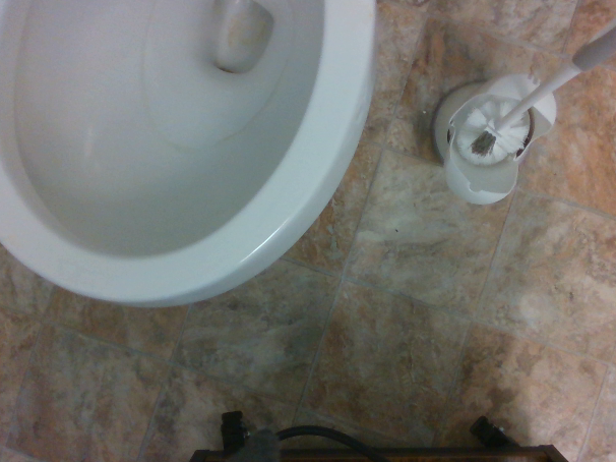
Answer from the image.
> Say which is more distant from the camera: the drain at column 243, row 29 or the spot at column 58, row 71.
I'd go with the drain at column 243, row 29.
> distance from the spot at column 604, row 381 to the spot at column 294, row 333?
The distance is about 44.3 cm.
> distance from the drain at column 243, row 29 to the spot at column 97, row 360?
51.5 cm or so.
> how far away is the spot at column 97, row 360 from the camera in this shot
I'd say 90.6 cm.
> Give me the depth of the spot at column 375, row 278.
It's 89.7 cm away.
